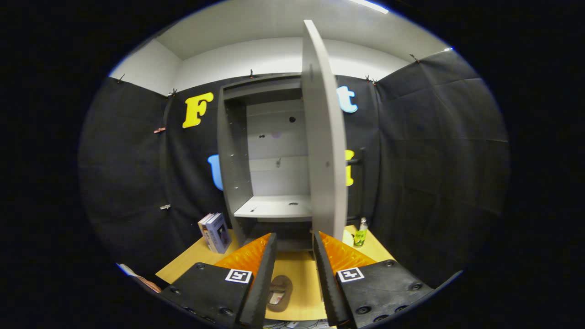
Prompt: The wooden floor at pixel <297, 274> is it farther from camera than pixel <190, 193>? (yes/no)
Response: No

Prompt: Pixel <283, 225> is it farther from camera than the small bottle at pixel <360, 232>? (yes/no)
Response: Yes

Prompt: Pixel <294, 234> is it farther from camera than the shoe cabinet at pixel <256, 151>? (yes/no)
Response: No

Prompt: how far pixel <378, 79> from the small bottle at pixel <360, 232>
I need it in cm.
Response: The estimated distance from the small bottle at pixel <360, 232> to pixel <378, 79> is 137.1 cm.

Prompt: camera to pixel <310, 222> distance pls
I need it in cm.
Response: Pixel <310, 222> appears at a camera distance of 78.8 cm.

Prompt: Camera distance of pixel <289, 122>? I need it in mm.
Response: The depth of pixel <289, 122> is 794 mm.

